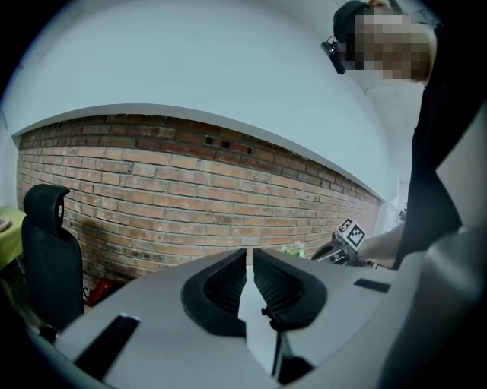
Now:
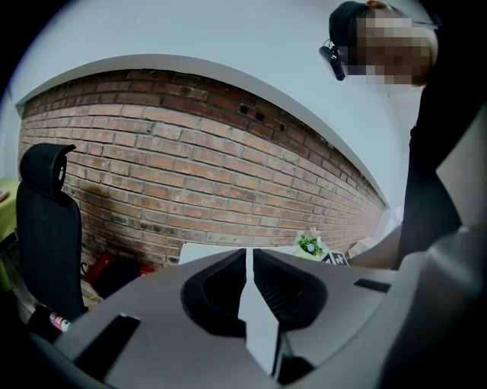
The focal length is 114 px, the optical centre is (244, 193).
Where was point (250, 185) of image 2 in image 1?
[225, 210]
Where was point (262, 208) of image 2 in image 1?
[240, 229]
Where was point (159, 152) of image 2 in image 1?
[140, 189]
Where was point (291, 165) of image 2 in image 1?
[263, 184]
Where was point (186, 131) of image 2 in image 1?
[159, 168]
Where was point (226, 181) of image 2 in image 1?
[201, 209]
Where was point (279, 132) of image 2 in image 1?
[247, 155]
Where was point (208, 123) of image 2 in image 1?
[178, 158]
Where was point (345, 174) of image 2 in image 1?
[327, 181]
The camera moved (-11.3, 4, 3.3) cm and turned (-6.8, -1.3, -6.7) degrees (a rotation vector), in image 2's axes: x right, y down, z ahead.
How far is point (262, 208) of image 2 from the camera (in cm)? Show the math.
Match in image 1: (240, 229)
Lens distortion: small
Without the rotation = (240, 229) rotated by (6.8, 1.3, 6.7) degrees = (239, 214)
Parallax in x = 239 − 262 = -23 px
Pixels from centre = 239 − 244 = -5 px
Depth = (focal length × move right − pixels from centre × move ahead) / parallax = (114 × (-11.3) − (-5) × 3.3) / (-23) = (-1288.2 − (-16.5)) / (-23) = -1271.7 / (-23) = 55.3 cm
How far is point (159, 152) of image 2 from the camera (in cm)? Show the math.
Match in image 1: (140, 189)
Lens distortion: too large to triangulate
Estimated depth ≈ 36.8 cm
